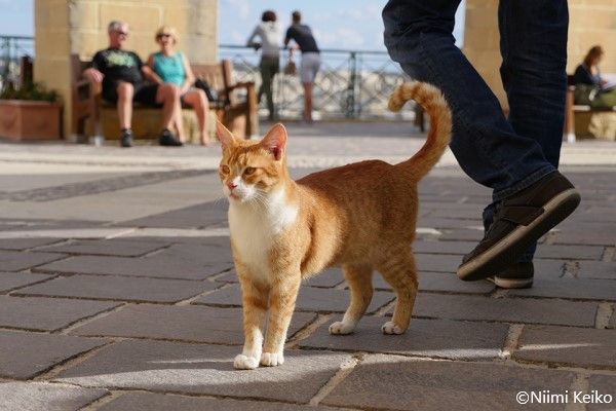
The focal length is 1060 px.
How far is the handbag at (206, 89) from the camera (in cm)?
1313.3
